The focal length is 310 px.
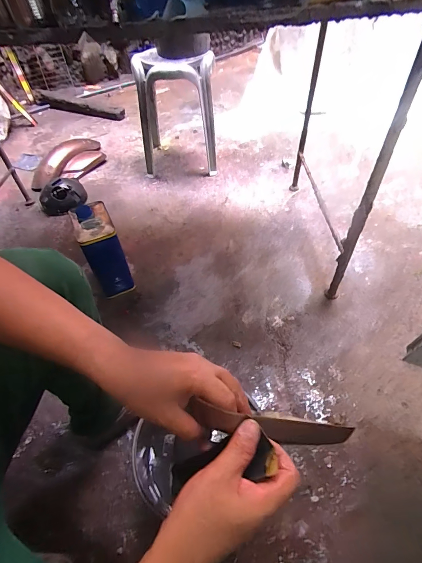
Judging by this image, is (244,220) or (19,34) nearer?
(19,34)

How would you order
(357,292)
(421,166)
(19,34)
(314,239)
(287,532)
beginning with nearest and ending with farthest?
(19,34) → (287,532) → (357,292) → (314,239) → (421,166)

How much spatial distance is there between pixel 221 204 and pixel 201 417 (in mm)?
1003

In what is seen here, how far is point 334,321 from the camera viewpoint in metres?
0.893

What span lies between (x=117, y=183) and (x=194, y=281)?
0.708 m

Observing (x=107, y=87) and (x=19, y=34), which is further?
(x=107, y=87)

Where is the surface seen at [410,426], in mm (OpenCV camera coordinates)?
(456, 331, 717)

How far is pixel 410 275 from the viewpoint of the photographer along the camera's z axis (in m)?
0.996

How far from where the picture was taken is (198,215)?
3.906ft

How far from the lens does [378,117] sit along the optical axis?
1362 millimetres

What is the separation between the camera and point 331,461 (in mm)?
683

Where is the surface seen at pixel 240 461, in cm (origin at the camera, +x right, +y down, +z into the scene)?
(2.6, 16.0, 27.9)

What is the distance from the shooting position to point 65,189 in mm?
1317

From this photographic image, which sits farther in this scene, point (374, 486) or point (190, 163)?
point (190, 163)

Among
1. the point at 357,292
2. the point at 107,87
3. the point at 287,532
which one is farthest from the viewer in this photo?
the point at 107,87

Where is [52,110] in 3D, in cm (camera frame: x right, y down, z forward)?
(-94.6, -102.4, 187.8)

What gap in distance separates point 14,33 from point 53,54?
5.729 feet

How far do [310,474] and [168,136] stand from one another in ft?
5.020

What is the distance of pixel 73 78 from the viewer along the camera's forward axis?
203.8 cm

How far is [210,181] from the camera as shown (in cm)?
130.6

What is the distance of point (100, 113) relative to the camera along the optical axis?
181.0cm

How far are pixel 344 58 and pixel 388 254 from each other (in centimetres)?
85.1

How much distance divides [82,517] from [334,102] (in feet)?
5.426
